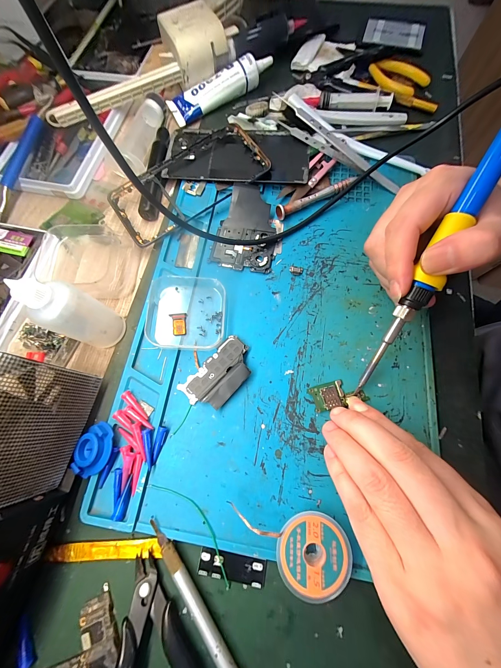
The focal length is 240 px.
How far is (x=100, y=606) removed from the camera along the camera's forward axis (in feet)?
0.501

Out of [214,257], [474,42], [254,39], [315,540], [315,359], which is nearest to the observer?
[315,540]

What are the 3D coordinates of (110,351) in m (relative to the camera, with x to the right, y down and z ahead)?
(-0.125, 0.016, 0.212)

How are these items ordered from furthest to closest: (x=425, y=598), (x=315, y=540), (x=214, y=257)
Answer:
(x=214, y=257), (x=315, y=540), (x=425, y=598)

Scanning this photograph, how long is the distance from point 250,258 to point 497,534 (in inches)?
9.15

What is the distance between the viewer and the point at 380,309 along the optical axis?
0.209m

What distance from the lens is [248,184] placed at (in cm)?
23.7

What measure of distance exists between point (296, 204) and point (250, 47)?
0.211 metres

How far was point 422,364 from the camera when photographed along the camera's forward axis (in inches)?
7.59

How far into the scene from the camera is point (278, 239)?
231mm

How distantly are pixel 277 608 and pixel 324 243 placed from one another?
28.1cm

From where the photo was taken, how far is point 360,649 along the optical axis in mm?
144

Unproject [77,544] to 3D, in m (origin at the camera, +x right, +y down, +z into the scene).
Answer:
(-0.120, 0.146, 0.164)

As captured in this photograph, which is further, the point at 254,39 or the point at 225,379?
the point at 254,39

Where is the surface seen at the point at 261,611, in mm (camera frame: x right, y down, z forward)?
(7, 178, 152)

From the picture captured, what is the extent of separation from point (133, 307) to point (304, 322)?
6.22 inches

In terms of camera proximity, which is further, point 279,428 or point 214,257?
point 214,257

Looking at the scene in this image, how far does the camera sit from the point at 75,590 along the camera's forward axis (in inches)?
6.19

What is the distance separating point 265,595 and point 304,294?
21.9 centimetres

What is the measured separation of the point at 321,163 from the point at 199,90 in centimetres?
18.1

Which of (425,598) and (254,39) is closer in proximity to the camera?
(425,598)

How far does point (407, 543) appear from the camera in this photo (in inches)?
4.47

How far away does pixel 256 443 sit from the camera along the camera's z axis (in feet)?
0.590
